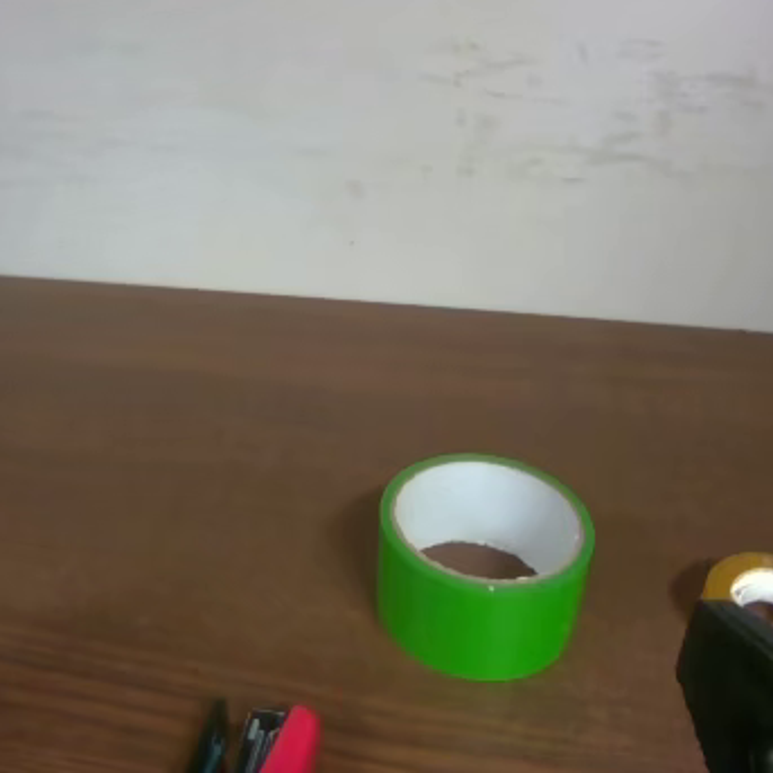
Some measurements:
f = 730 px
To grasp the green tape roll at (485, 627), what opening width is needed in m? 0.083
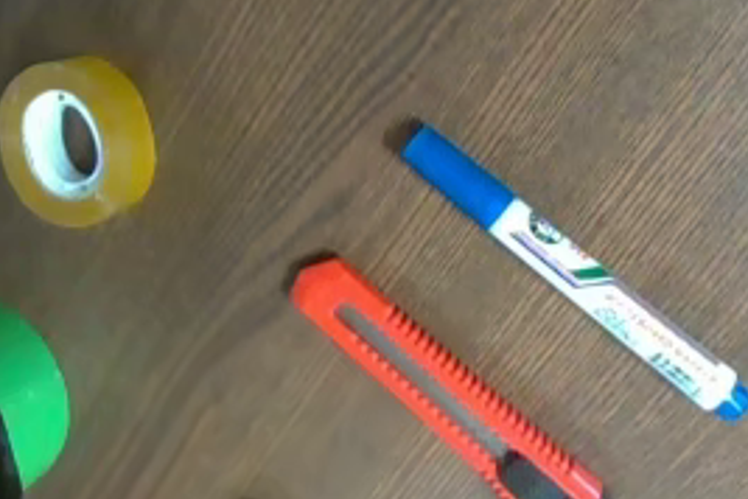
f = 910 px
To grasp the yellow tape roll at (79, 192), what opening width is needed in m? 0.052
